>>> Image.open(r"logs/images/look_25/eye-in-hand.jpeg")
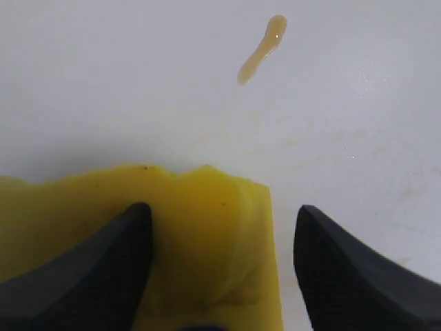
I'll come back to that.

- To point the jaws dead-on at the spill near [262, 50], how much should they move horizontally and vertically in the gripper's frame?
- 23 mm to the right, 60 mm up
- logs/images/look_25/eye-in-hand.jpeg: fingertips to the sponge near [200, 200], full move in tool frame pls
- 8 mm to the left, 16 mm up, 6 mm forward
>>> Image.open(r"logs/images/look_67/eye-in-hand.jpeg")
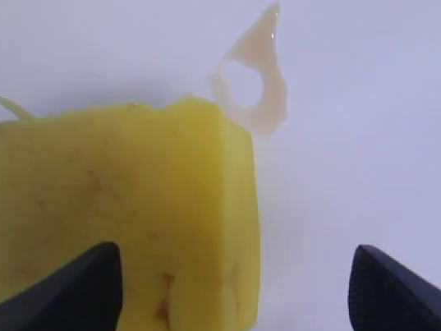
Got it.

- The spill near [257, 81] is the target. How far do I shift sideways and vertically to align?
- 14 mm to the right, 48 mm up
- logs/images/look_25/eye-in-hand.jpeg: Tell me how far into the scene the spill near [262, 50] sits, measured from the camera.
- about 189 mm
